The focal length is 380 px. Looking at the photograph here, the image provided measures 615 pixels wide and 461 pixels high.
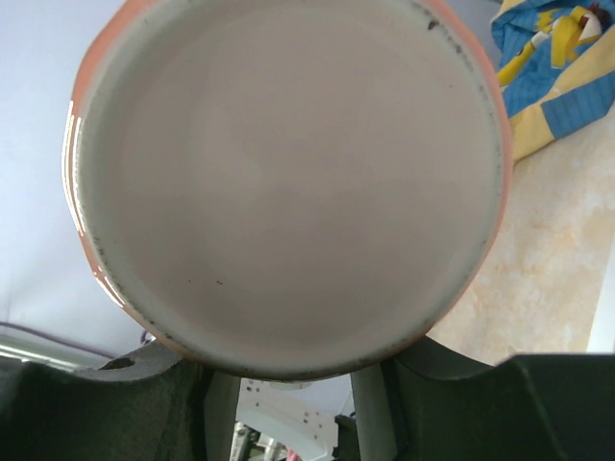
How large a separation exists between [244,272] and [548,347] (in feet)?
1.447

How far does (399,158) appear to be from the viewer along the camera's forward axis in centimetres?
6.5

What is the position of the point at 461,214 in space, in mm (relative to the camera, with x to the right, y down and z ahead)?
(28, -3, 69)

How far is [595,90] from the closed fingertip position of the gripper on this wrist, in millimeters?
449

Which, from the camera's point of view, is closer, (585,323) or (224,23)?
(224,23)

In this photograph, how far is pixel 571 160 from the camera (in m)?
0.445

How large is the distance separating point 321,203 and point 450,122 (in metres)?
0.025

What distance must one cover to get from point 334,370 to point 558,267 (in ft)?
1.443

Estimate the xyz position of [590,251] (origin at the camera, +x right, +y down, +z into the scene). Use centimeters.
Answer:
(29.1, 1.8, 38.2)

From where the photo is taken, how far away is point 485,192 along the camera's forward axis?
6.7 cm

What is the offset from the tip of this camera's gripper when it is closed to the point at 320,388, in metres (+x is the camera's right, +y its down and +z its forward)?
(0.037, 0.369, 0.793)

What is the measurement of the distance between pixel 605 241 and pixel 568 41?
23.7cm

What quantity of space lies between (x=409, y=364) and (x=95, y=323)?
2.934 ft

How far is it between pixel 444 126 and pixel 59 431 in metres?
0.065

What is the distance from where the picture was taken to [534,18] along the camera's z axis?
51.3 cm

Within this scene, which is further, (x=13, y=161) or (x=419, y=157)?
(x=13, y=161)

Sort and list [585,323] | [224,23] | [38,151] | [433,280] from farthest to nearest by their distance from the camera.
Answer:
[38,151] > [585,323] > [433,280] > [224,23]

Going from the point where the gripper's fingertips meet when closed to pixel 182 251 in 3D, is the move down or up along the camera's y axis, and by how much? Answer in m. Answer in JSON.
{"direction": "up", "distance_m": 0.017}

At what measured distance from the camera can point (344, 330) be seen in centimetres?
7.5

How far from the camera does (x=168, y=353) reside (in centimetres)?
7.8

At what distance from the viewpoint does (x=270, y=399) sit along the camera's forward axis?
53.6 cm

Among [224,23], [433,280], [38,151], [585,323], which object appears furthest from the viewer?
[38,151]

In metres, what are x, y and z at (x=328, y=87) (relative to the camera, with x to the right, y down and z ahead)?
(0.003, -0.023, 0.059)

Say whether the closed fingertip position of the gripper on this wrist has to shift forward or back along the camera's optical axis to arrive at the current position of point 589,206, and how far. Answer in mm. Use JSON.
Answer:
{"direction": "forward", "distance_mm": 251}

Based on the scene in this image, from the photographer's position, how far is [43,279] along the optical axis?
785 millimetres

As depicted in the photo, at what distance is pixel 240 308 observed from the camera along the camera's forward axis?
70 millimetres
